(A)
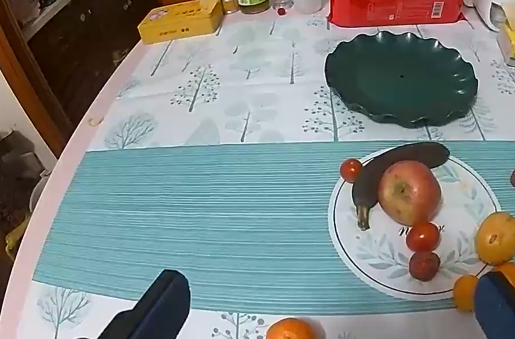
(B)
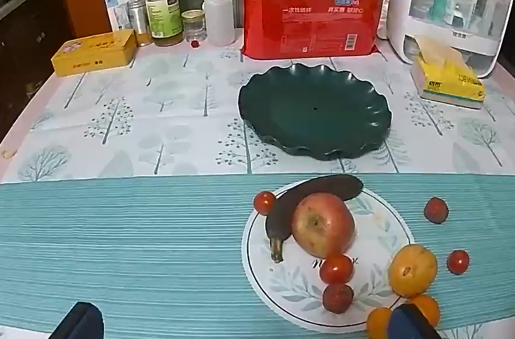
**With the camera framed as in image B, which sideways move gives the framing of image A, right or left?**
Left

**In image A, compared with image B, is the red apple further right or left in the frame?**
Right

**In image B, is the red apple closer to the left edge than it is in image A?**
Yes

